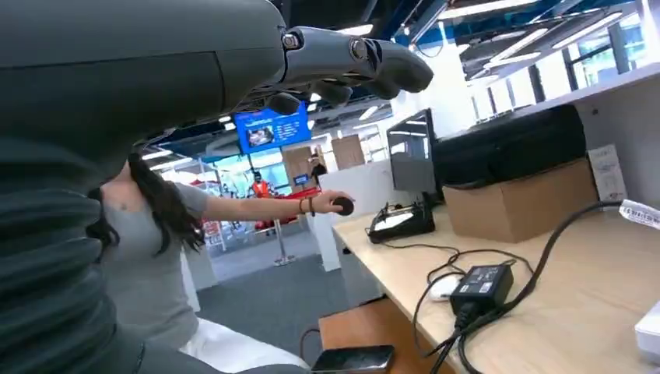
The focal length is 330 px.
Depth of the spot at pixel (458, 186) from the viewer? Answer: about 30.9 inches
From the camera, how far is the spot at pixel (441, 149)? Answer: about 31.7 inches
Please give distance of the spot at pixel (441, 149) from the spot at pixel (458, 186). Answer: about 3.9 inches
